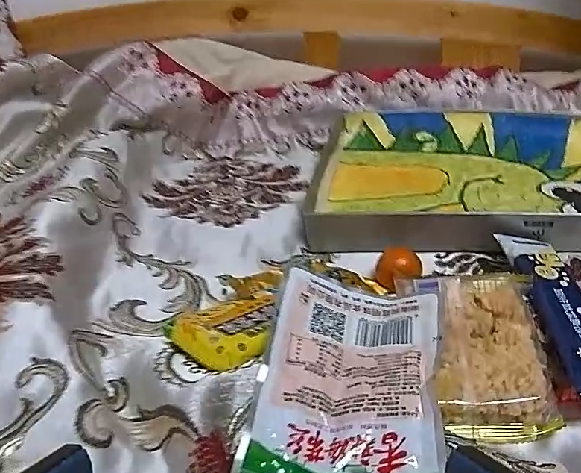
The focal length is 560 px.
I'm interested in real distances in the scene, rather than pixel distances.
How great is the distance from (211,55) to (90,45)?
176 millimetres

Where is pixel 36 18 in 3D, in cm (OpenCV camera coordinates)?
(-35.5, -32.4, 68.9)

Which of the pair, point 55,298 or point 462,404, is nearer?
point 462,404

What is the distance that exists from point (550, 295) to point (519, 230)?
94mm

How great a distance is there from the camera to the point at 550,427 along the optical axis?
0.243 metres

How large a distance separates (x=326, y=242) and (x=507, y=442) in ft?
0.767

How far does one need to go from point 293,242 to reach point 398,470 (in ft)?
0.832

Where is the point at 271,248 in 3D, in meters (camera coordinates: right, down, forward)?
(-0.015, 0.009, 0.445)

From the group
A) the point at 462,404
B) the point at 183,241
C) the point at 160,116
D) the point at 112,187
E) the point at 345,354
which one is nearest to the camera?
the point at 462,404

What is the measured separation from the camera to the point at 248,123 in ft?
2.225

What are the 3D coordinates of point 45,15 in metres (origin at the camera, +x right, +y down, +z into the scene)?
(-0.340, -0.326, 0.689)

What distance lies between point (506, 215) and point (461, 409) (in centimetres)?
18.8

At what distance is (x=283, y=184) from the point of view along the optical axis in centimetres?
54.6

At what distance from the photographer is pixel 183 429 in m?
0.234

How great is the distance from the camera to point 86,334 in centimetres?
31.3

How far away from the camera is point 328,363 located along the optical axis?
27.7cm

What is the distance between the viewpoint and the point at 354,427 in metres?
0.246

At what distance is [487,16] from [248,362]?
0.631m

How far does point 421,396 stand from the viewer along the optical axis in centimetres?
25.1

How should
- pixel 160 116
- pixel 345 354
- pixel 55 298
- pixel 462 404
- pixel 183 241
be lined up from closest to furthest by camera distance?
1. pixel 462 404
2. pixel 345 354
3. pixel 55 298
4. pixel 183 241
5. pixel 160 116

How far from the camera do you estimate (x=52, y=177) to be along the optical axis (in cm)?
47.9

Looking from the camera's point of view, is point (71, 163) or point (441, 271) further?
point (71, 163)

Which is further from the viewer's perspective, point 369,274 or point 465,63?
point 465,63
